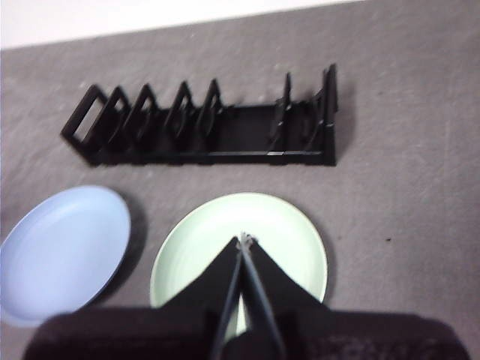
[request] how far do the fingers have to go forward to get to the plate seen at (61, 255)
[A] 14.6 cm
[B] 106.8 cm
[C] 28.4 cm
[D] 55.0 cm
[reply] C
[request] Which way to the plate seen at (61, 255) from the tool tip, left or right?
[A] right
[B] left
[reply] B
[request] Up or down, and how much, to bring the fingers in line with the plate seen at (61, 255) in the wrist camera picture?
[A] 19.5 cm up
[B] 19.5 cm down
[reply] B
